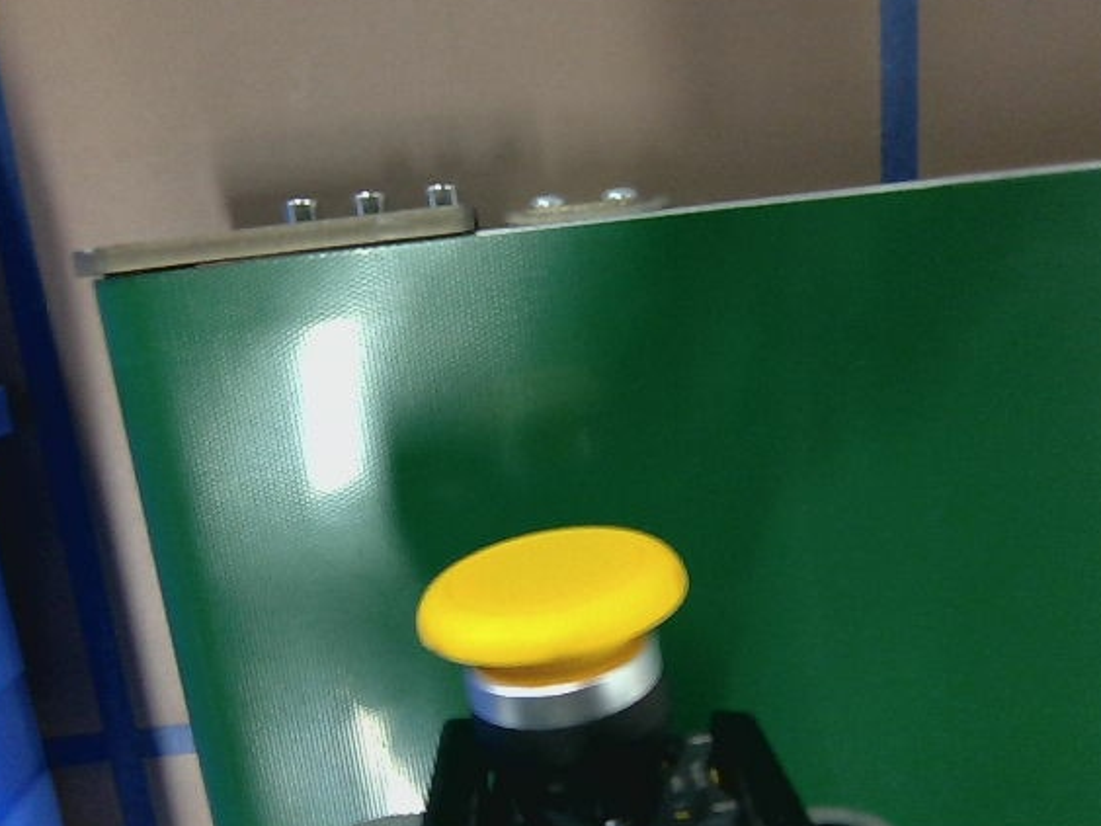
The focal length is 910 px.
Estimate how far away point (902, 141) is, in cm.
24.2
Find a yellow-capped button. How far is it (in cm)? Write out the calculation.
Pixel: (561, 604)
Endpoints: (420, 604), (680, 604)
Span in the image = 680 - 420 = 260 px
Physical span ≈ 4.2 cm
Depth = focal length × physical span / span in the image = 910 × 4.2 / 260 = 14.7 cm
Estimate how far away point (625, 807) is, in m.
0.130
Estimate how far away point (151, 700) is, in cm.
27.4
